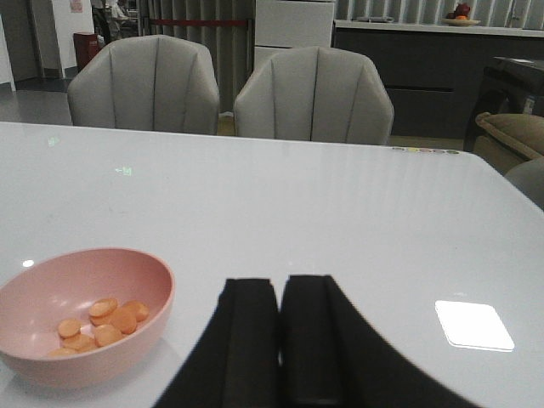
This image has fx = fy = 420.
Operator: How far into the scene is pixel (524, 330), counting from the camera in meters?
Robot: 0.394 metres.
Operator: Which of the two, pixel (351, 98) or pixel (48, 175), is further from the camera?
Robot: Pixel (351, 98).
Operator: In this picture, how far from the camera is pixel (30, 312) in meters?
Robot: 0.346 metres.
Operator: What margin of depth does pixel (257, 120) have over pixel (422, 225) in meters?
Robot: 0.705 metres.
